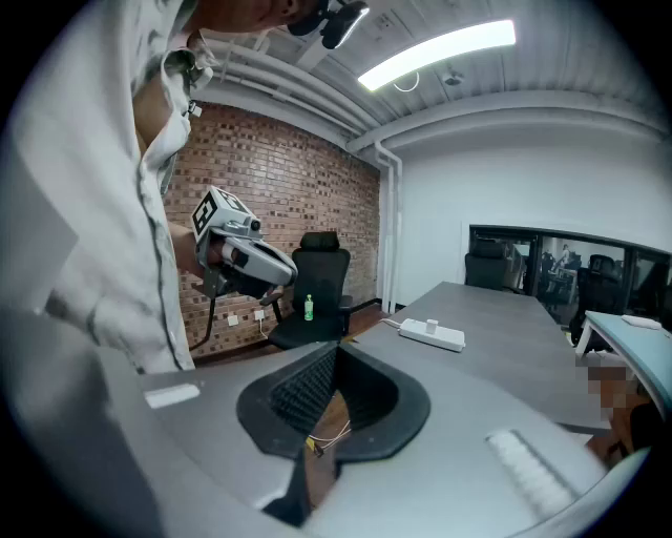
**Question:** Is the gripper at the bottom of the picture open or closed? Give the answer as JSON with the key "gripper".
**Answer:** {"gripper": "open"}

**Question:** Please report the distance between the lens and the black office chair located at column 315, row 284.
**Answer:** Somewhere near 125.0 centimetres.

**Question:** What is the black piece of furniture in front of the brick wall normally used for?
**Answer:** Sitting on

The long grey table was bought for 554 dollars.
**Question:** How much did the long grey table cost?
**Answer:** 554 dollars

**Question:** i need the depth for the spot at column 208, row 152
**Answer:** 88.2 centimetres or so.

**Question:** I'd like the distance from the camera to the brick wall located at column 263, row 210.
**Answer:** The brick wall located at column 263, row 210 sits about 127.9 centimetres away.

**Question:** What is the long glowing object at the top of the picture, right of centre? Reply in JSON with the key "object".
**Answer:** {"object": "ceiling light"}

